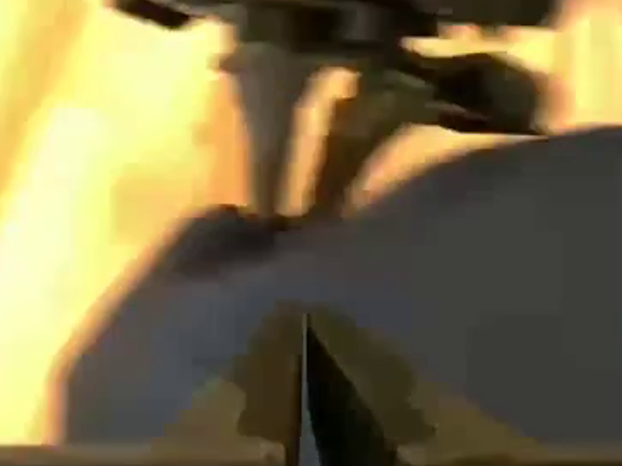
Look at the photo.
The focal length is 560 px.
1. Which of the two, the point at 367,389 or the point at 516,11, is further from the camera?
The point at 516,11
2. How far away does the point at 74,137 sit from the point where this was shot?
27.7 cm
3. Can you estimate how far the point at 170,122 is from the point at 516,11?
18.7 cm
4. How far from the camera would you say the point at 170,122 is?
29.8 cm
